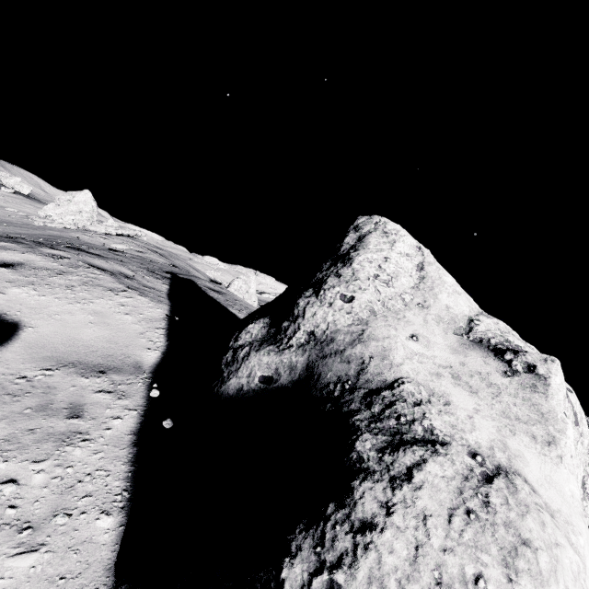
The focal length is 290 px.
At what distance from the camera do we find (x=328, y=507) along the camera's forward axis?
1117 mm

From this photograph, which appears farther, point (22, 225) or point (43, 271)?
point (22, 225)

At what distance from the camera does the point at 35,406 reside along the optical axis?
101 inches

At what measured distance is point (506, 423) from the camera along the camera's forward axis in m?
1.39

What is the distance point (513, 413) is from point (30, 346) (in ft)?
14.2

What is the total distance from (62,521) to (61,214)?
27488 millimetres

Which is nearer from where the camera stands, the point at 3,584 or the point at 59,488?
the point at 3,584

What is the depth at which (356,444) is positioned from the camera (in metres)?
1.29

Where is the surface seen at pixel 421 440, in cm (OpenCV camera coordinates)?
(55, 63, 127)

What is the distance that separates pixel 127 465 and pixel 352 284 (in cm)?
222

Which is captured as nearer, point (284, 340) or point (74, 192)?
point (284, 340)

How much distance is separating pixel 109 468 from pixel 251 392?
4.12ft

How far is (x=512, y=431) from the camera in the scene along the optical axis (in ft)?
4.44

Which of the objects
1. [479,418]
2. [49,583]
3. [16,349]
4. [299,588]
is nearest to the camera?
[299,588]

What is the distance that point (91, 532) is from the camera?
177 centimetres

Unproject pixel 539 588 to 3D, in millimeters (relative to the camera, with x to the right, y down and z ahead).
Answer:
(734, 879, 881)

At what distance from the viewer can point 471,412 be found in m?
1.41

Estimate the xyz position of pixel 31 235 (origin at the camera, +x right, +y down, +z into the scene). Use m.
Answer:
(-10.96, -2.48, 12.28)

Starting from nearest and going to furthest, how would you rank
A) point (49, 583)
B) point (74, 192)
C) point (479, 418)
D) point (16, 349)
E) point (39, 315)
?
point (479, 418), point (49, 583), point (16, 349), point (39, 315), point (74, 192)

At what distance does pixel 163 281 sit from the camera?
24.2ft

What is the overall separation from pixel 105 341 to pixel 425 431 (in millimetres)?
3805

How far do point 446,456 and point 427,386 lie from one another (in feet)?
1.32

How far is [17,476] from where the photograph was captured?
195 cm
